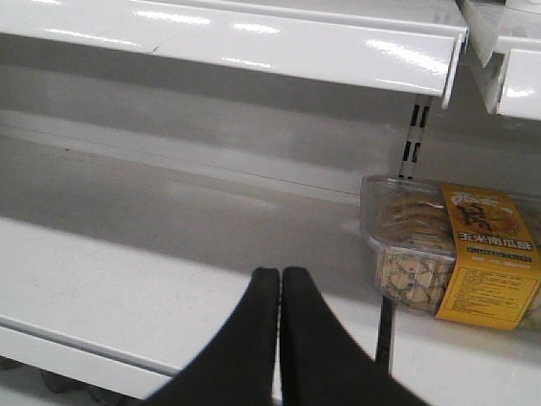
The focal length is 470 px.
[request] From the camera, how far is the surface at [426, 157]?
[reply] 60.4 centimeters.
[request] Depth to the surface at [414, 374], please.
[reply] 41.5 centimeters.
[request] What's the depth of the surface at [110, 25] in this frame?
[reply] 26.5 centimeters.
[request] Hey, which is nearer the camera, the surface at [487, 247] or the surface at [16, 221]?
[reply] The surface at [487, 247].
[request] Estimate the distance from the camera to the surface at [497, 233].
[reply] 44.6 centimeters.
[request] Say the depth of the surface at [509, 352].
[reply] 44.1 centimeters.
[request] Measure the surface at [509, 352] to the surface at [426, 157], straight line.
[reply] 25.6 centimeters.
